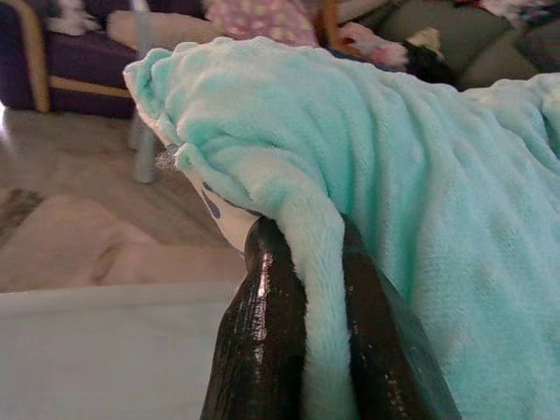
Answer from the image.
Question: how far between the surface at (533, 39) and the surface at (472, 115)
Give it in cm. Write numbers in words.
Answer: ninety-seven centimetres

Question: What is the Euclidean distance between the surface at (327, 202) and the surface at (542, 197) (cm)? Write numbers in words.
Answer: nine centimetres

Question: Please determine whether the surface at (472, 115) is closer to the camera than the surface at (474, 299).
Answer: no

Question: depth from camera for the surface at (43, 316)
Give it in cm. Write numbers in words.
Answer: twenty-seven centimetres

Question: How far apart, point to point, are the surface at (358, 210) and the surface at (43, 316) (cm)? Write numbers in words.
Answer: twenty-seven centimetres

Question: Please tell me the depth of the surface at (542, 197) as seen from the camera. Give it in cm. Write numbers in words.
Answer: twelve centimetres

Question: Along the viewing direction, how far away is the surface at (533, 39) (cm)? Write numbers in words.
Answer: eighty-six centimetres

